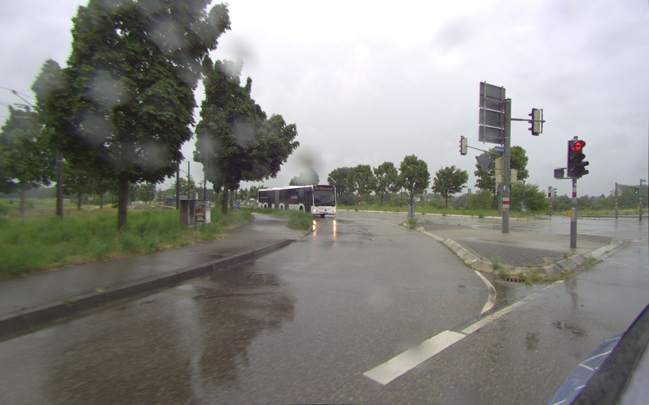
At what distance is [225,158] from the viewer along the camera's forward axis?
19373 millimetres

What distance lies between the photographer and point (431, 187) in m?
56.2

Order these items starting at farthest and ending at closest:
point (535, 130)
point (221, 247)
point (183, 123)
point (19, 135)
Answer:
point (19, 135) → point (535, 130) → point (183, 123) → point (221, 247)

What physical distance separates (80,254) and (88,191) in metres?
35.9

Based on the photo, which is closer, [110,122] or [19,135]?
[110,122]

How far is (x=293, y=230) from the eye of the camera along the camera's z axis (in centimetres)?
1623

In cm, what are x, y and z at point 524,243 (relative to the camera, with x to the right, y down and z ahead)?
(692, 146, 1136)

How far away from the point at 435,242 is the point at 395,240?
1.38 m

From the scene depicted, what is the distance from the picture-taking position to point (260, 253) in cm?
959

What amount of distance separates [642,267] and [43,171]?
117 ft

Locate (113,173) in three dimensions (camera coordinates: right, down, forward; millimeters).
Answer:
(-6248, -716, 10129)

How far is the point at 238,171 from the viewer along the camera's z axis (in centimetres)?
2223

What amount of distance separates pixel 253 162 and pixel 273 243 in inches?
401

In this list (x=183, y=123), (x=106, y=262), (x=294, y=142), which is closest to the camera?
(x=106, y=262)

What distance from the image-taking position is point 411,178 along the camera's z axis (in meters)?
60.5

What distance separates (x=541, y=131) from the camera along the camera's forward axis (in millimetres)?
17202

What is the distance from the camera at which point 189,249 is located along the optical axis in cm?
873

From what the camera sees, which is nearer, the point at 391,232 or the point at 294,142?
the point at 391,232

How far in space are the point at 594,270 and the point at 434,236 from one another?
22.1ft

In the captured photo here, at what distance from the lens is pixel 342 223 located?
21808mm

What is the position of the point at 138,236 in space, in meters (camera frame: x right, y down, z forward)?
(-4.87, 0.98, 9.00)

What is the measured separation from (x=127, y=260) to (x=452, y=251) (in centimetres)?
839

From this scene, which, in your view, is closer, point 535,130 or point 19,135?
point 535,130
